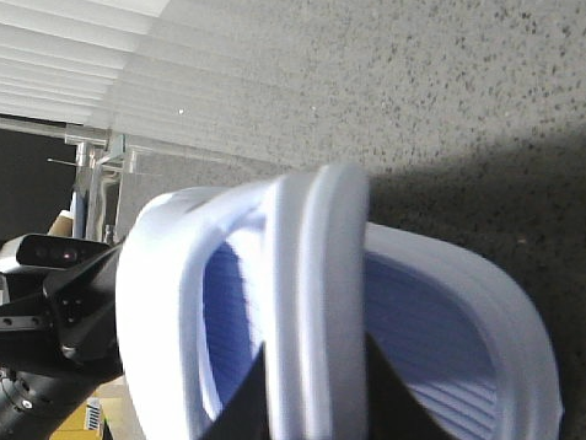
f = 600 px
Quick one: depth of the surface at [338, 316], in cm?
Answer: 8.3 centimeters.
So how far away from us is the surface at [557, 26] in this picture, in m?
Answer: Roughly 0.192 meters from the viewpoint.
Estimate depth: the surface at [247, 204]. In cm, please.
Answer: Approximately 10.6 centimeters.
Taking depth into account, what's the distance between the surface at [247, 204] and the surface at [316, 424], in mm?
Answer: Just about 43 millimeters.
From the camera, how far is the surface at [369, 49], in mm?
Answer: Approximately 301 millimeters.
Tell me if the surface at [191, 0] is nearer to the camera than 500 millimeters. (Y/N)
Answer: N
